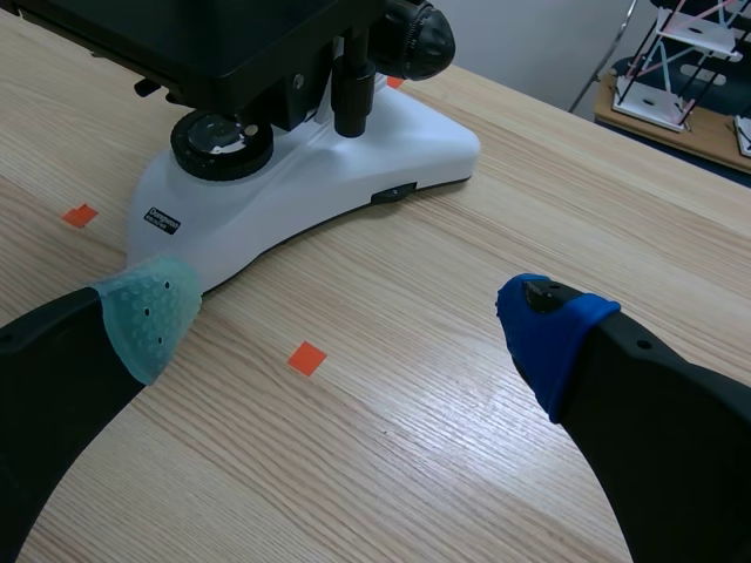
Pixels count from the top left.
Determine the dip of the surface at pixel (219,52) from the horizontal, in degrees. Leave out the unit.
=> 2
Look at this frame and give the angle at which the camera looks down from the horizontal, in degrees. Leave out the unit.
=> 56
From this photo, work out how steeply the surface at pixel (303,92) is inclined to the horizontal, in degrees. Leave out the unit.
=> 80
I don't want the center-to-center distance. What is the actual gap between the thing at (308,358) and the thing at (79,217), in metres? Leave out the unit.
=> 0.197
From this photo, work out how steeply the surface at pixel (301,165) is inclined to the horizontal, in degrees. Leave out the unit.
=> 41
